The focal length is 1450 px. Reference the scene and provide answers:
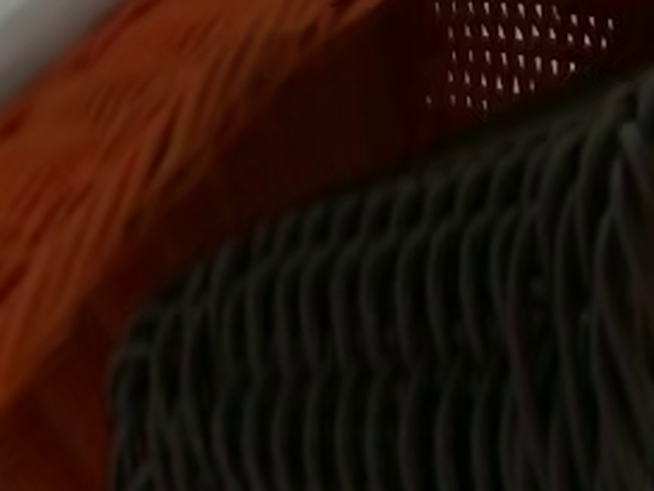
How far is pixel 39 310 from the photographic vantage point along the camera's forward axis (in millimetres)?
236

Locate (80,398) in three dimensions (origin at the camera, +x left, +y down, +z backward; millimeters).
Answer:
(63, 39, -371)

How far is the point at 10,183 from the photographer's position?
276 mm

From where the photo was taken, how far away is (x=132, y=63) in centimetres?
29.5

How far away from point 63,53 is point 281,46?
0.085m

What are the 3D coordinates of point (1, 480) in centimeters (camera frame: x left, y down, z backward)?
(8.0, 5.8, -36.1)

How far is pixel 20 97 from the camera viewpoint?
323 millimetres

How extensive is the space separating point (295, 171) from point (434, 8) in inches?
2.74

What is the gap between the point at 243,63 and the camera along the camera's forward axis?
26.5cm

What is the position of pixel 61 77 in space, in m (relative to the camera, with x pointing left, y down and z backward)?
(0.059, -0.037, -0.318)

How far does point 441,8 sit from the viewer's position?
1.442 ft

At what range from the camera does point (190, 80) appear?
0.864ft

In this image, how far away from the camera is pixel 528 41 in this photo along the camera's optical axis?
43.6 cm

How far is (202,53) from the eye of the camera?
0.274 metres
